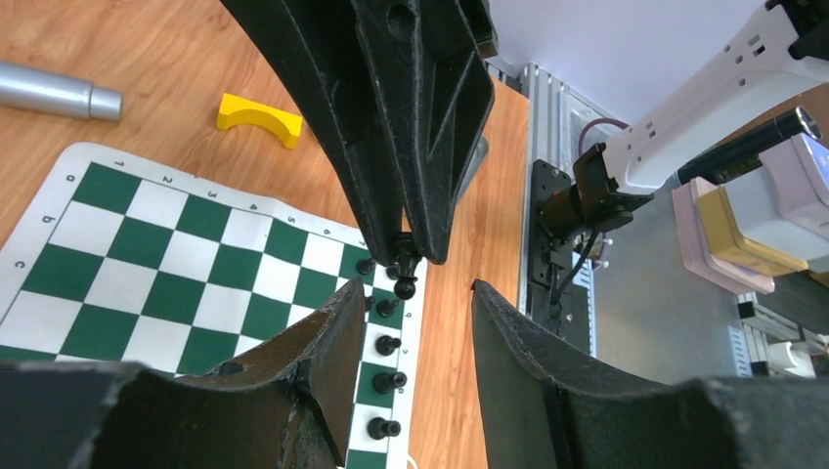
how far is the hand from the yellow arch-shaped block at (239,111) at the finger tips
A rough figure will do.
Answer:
~33 cm
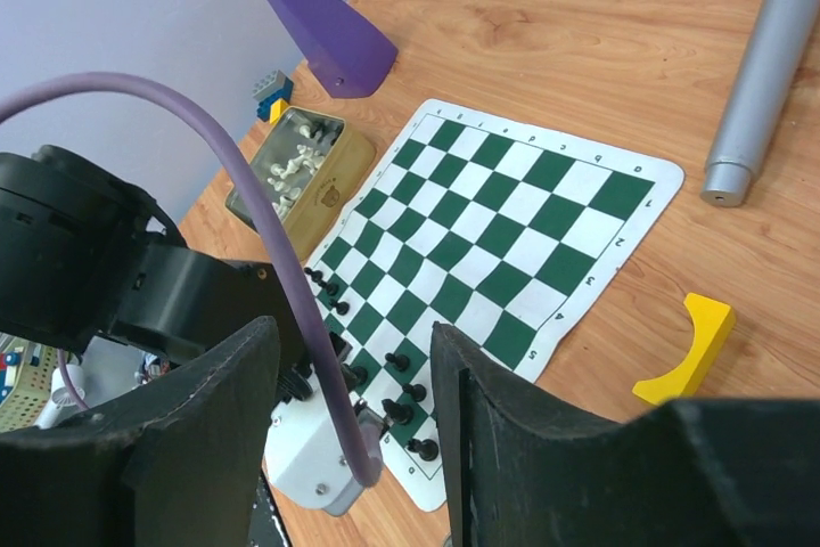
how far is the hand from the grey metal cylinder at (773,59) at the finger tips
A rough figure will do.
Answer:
~37 cm
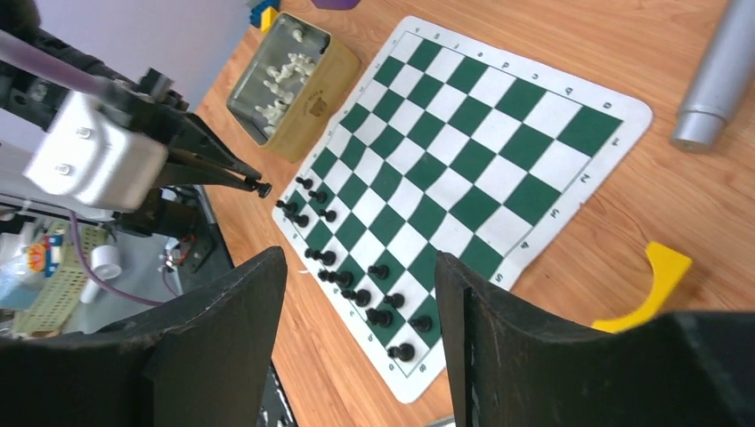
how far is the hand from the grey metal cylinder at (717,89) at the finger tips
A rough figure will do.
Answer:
~28 cm
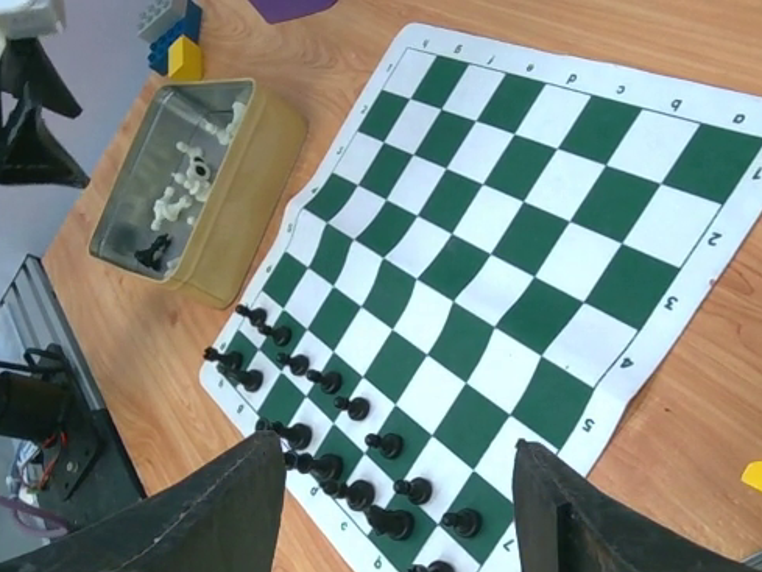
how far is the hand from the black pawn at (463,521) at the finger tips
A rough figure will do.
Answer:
~22 cm
